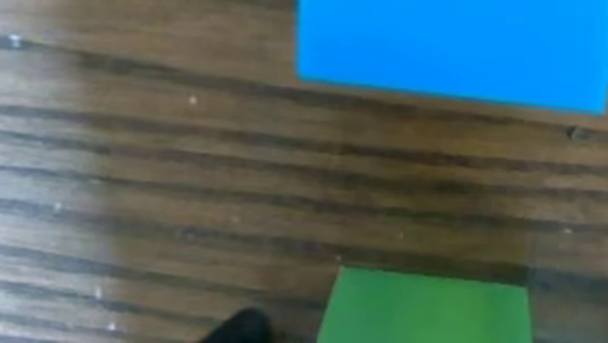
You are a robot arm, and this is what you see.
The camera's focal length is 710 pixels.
(1) How far is the surface at (91, 244) away from the surface at (298, 255)?
A. 0.055 meters
B. 0.007 meters
C. 0.028 meters
D. 0.014 meters
Solution: C
(2) How far does the surface at (358, 52) sit from the surface at (121, 197)?
A. 0.024 meters
B. 0.053 meters
Solution: B
(3) What's the distance to the surface at (91, 244) from the camera position?
A. 0.453 meters
B. 0.104 meters
C. 0.277 meters
D. 0.169 meters
Solution: B
